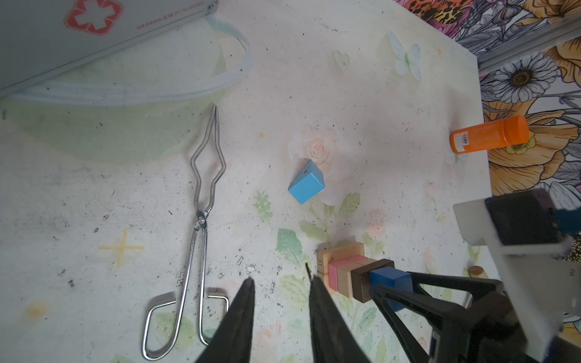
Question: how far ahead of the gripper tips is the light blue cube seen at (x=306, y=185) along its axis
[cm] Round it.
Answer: 17

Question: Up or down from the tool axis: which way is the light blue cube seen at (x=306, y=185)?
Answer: down

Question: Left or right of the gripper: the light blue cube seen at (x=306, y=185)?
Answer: right

